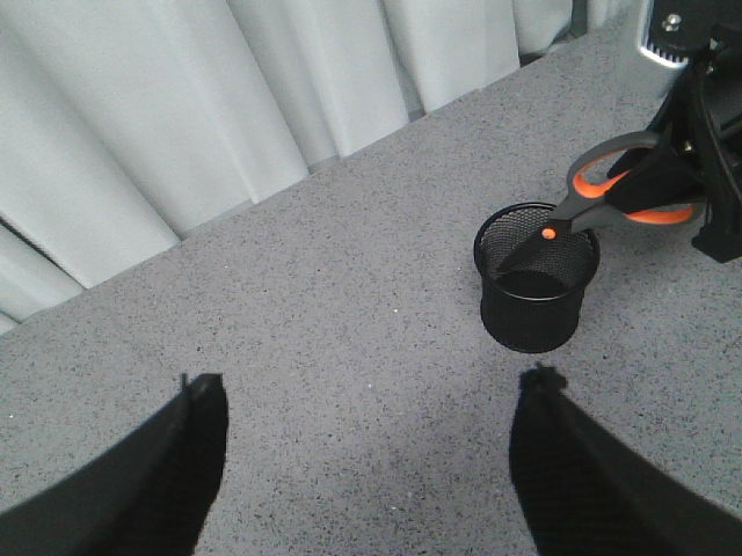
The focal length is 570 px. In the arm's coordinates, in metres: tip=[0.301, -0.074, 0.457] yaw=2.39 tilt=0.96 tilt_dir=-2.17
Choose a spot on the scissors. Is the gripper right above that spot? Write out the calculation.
Scissors: at (586, 207)
Where the gripper would land: below the picture
Error right in the picture ≈ 0.109 m
Error up in the picture ≈ 0.210 m
Picture right, in the arm's axes = (cos(yaw), sin(yaw)) = (cos(2.39), sin(2.39)) = (-0.731, 0.683)
Picture up, in the arm's axes = (-sin(yaw), cos(yaw)) = (-0.683, -0.731)
Move = error right · picture right + error up · picture up = 0.109 · (-0.731, 0.683) + 0.210 · (-0.683, -0.731) = (-0.223, -0.079) m
New position = tip + move = (0.301, -0.074) + (-0.223, -0.079) = (0.078, -0.153) m
Distance to move = √((-0.223)² + (-0.079)²) = 0.237 m
Lined up (within 0.02 m)? 0.237 ≥ 0.02, so no
